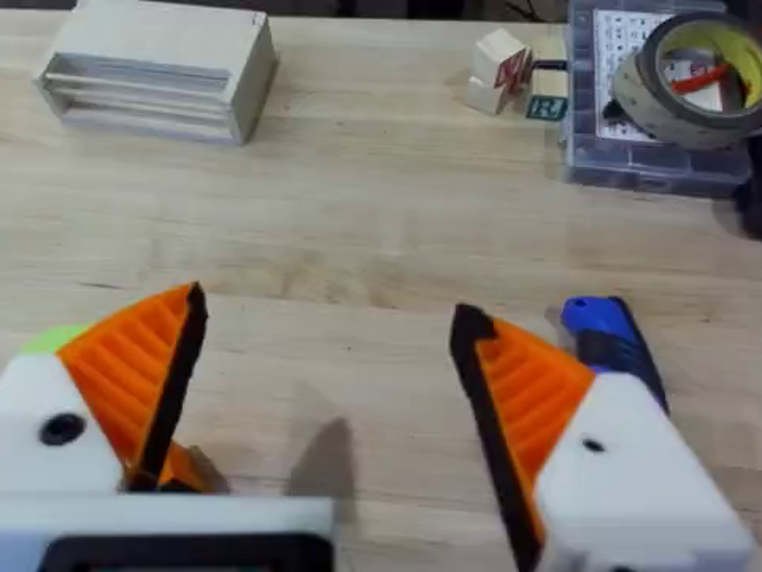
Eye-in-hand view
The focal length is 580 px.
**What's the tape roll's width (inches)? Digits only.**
4.4

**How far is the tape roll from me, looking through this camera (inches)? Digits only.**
16.4

